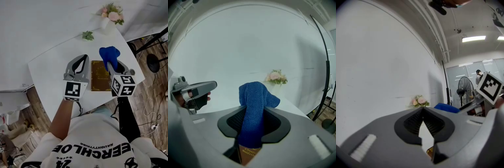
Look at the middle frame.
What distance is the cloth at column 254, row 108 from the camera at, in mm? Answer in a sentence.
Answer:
The distance between the lens and the cloth at column 254, row 108 is 91 millimetres.
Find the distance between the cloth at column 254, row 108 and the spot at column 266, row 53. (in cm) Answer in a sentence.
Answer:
From the cloth at column 254, row 108 to the spot at column 266, row 53 it is 47 centimetres.
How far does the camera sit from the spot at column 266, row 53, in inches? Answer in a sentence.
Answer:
Measured from the camera, the spot at column 266, row 53 is 16 inches away.
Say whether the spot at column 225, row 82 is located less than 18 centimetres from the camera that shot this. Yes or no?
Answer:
No
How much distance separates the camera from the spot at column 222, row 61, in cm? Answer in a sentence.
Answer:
The camera sees the spot at column 222, row 61 at a depth of 41 centimetres.
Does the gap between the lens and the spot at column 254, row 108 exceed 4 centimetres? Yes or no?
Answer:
Yes
